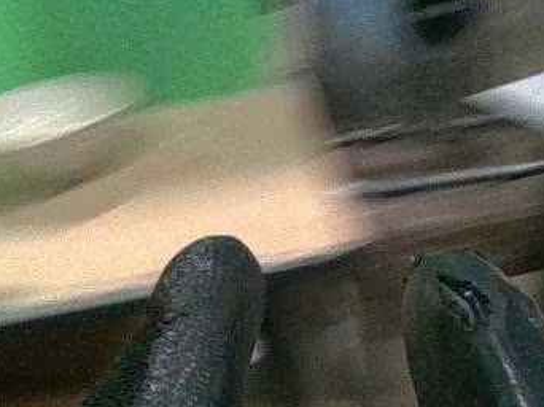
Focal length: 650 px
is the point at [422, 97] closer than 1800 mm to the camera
yep
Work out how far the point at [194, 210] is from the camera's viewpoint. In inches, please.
17.8 in
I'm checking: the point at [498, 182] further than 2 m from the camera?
nope
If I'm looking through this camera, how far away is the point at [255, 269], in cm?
9.2 cm
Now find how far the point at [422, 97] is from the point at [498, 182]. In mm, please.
175 mm
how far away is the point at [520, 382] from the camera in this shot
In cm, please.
6.4 cm
